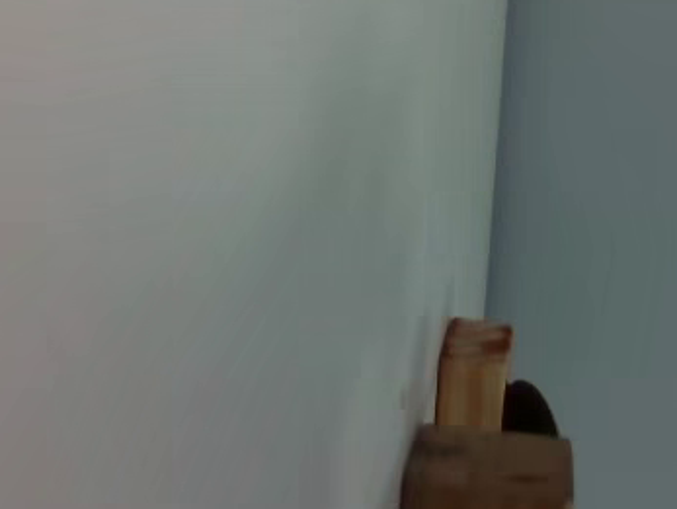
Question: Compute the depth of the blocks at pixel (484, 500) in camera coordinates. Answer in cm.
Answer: approximately 20.7 cm

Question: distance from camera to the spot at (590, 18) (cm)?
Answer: approximately 48.1 cm

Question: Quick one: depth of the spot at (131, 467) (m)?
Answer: approximately 0.073 m

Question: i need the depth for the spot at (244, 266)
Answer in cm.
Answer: approximately 9.5 cm

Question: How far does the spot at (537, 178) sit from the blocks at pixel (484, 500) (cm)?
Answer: approximately 30.9 cm

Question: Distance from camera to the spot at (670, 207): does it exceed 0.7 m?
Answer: no

